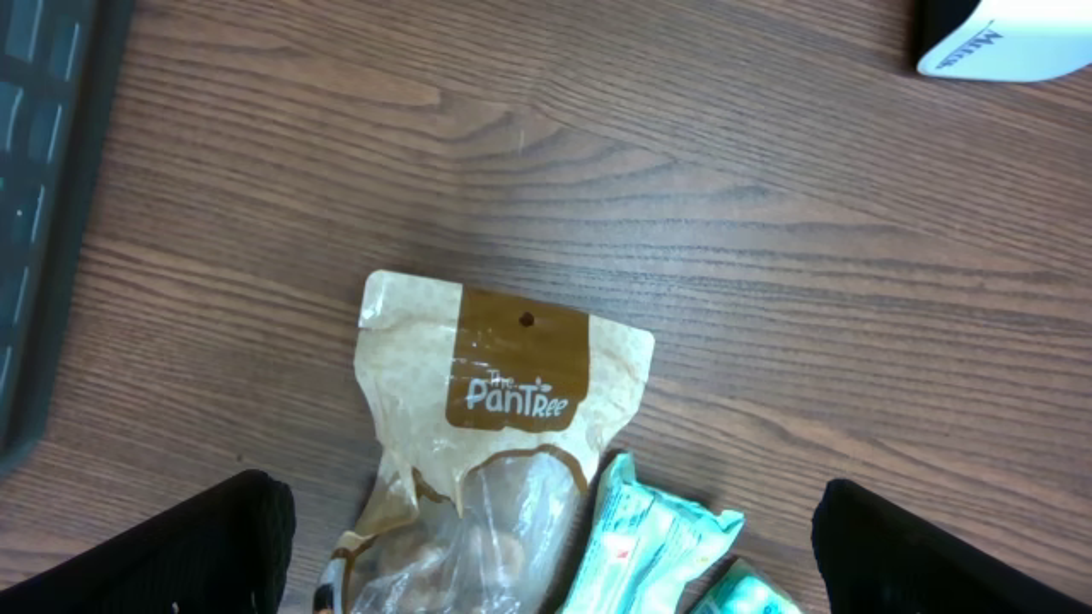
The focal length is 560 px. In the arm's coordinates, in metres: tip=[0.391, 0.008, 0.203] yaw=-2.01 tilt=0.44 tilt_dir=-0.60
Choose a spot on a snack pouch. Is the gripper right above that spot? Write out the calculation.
Snack pouch: pixel (502, 376)
Where the gripper would land: (520, 376)
Gap right in the image ≈ -0.008 m
Gap up in the image ≈ 0.001 m
Image right, in the arm's axes = (cos(yaw), sin(yaw)) = (cos(-2.01), sin(-2.01)) = (-0.425, -0.905)
Image up, in the arm's axes = (-sin(yaw), cos(yaw)) = (0.905, -0.425)
Move = gap right × image right + gap up × image up = -0.008 × (-0.425, -0.905) + 0.001 × (0.905, -0.425) = (0.004, 0.007) m
Goal = tip + move = (0.391, 0.008) + (0.004, 0.007) = (0.395, 0.015) m
Distance to move = √(0.004² + 0.007²) = 0.008 m
Lined up (within 0.02 m)? 0.008 < 0.02, so yes
